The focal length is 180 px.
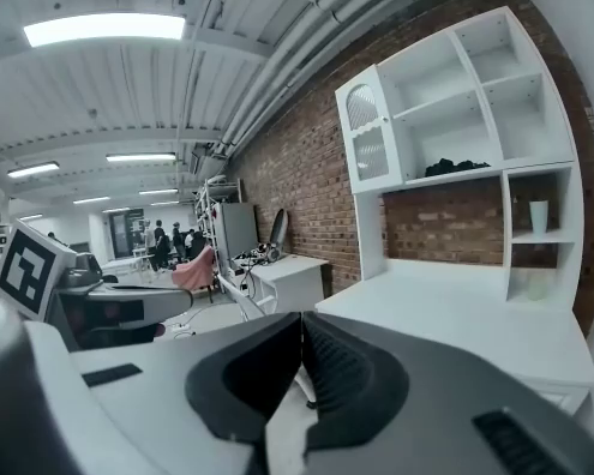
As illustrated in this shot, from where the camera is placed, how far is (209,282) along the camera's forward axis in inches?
106.10

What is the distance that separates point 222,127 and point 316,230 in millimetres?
2571

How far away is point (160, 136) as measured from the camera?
2290 millimetres

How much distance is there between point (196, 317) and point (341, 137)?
282.0cm

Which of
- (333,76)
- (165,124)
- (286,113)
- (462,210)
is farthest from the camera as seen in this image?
(165,124)

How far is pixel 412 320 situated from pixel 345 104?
1111 millimetres

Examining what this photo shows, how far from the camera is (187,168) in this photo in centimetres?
388.2

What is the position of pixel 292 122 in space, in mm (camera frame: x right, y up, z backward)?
(-57, 1246, -1757)

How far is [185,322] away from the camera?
2167 mm

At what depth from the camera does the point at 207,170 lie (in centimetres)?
376.7

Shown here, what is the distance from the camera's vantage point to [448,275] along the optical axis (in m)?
0.789

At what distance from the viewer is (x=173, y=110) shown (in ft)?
6.380

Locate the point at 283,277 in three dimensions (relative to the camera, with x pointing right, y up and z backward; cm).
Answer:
(-10.2, -31.3, -139.5)

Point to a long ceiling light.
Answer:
[103, 30]

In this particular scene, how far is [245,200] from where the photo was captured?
3132mm

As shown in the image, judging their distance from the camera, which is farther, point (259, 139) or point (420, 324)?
point (259, 139)

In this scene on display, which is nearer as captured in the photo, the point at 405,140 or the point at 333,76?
the point at 405,140

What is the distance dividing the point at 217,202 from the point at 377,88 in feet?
10.367
